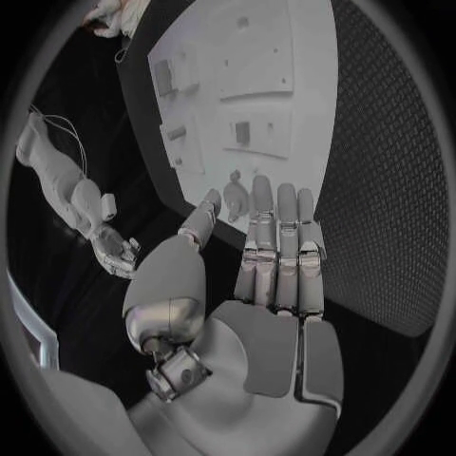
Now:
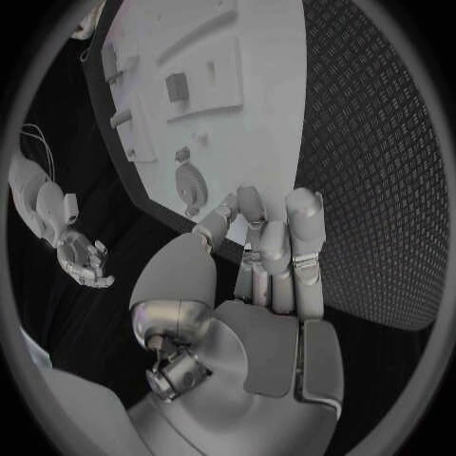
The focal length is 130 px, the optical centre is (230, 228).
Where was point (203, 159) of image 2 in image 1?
[251, 183]
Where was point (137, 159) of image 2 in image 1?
[183, 168]
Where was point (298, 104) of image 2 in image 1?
[322, 164]
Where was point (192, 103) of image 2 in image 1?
[251, 145]
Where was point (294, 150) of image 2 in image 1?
[316, 190]
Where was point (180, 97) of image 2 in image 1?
[244, 140]
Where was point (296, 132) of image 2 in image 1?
[319, 180]
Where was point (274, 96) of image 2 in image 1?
[308, 156]
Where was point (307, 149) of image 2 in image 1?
[324, 191]
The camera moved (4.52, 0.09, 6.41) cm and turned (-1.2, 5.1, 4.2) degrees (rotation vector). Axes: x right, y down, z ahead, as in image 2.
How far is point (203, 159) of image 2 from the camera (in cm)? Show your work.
Match in image 1: (251, 183)
Lens distortion: too large to triangulate
Depth by eye ~ 15.2 cm
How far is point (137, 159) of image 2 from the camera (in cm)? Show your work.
Match in image 1: (183, 168)
Lens distortion: too large to triangulate
Depth by eye ~ 22.1 cm
